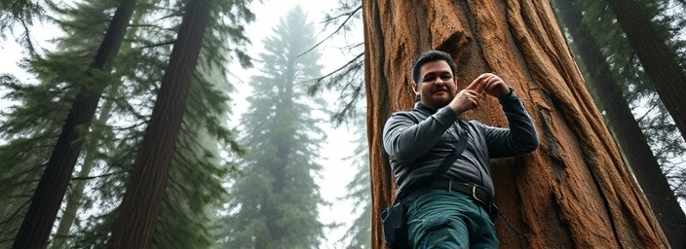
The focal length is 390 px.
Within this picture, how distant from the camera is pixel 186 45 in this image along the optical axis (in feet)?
26.2

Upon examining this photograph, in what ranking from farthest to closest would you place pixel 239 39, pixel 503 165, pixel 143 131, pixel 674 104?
1. pixel 239 39
2. pixel 143 131
3. pixel 674 104
4. pixel 503 165

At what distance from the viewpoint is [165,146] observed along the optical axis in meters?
6.70

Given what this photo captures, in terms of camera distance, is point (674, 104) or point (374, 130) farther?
point (674, 104)

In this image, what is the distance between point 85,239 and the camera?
7.09 m

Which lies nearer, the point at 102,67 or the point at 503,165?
the point at 503,165

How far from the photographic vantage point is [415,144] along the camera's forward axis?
5.15 ft

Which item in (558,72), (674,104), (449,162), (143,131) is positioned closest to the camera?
(449,162)

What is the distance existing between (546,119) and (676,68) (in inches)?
255

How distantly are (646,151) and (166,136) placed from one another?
9.37 m

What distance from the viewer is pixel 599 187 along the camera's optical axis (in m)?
1.71

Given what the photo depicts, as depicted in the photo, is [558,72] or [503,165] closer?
[503,165]

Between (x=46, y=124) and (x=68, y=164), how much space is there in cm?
198

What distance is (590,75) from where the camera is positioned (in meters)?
10.1

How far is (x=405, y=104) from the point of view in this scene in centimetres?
233

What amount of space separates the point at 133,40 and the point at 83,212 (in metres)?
3.62

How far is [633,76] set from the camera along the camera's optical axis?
902 centimetres

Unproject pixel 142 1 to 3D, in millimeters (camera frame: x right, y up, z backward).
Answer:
(-4579, 2819, -9031)

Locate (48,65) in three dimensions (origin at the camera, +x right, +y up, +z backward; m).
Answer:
(-5.43, 1.09, -7.27)

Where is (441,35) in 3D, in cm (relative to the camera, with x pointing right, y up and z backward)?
(58, 53, -233)

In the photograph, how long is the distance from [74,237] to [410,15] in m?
7.52

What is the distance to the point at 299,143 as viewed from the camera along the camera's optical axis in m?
24.1

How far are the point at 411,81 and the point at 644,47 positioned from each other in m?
6.89
